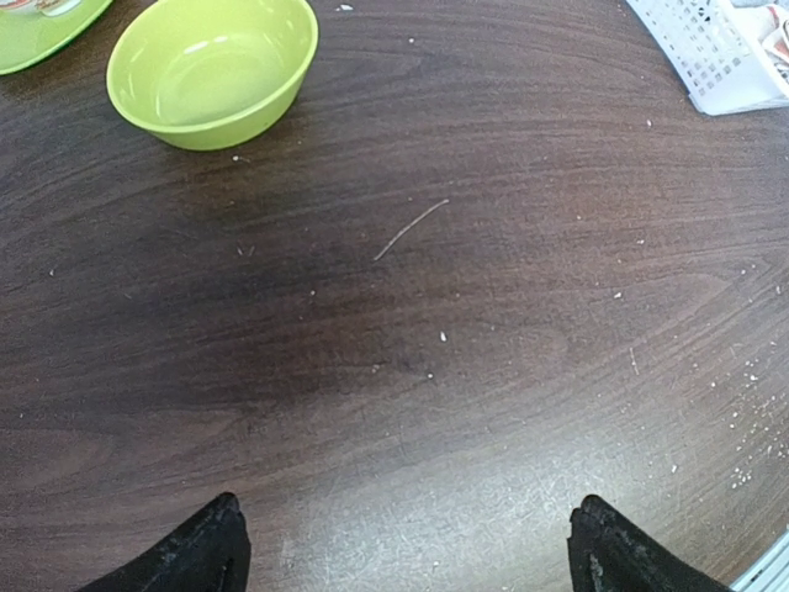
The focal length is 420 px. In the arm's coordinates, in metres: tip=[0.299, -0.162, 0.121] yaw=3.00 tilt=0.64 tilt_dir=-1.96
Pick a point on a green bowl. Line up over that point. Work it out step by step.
Green bowl: at (204, 73)
Where the gripper would land: (369, 454)
Gap right in the picture ≈ -0.109 m
Gap up in the picture ≈ 0.212 m
Picture right, in the arm's axes = (cos(yaw), sin(yaw)) = (cos(3.00), sin(3.00)) = (-0.990, 0.141)
Picture up, in the arm's axes = (-sin(yaw), cos(yaw)) = (-0.141, -0.990)
Move = gap right × picture right + gap up × picture up = -0.109 × (-0.990, 0.141) + 0.212 × (-0.141, -0.990) = (0.078, -0.225) m
Goal = tip + move = (0.299, -0.162) + (0.078, -0.225) = (0.377, -0.387) m
Length of the move = √(0.078² + (-0.225)²) = 0.238 m
Lined up already (within 0.02 m)? 0.238 ≥ 0.02, so no
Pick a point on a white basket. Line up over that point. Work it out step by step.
White basket: at (730, 77)
Where the gripper would land: (369, 454)
Gap right in the picture ≈ 0.280 m
Gap up in the picture ≈ 0.268 m
Picture right, in the arm's axes = (cos(yaw), sin(yaw)) = (cos(3.00), sin(3.00)) = (-0.990, 0.141)
Picture up, in the arm's axes = (-sin(yaw), cos(yaw)) = (-0.141, -0.990)
Move = gap right × picture right + gap up × picture up = 0.280 × (-0.990, 0.141) + 0.268 × (-0.141, -0.990) = (-0.315, -0.226) m
Goal = tip + move = (0.299, -0.162) + (-0.315, -0.226) = (-0.016, -0.388) m
Length of the move = √((-0.315)² + (-0.226)²) = 0.388 m
Lined up already (within 0.02 m)? 0.388 ≥ 0.02, so no
